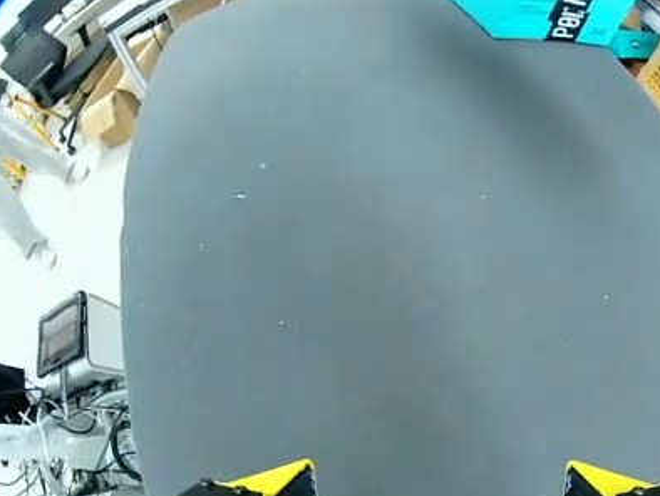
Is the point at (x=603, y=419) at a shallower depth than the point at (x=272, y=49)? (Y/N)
Y
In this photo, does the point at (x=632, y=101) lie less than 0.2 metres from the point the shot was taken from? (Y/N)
N
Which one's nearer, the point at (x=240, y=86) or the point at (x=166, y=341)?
point at (x=166, y=341)
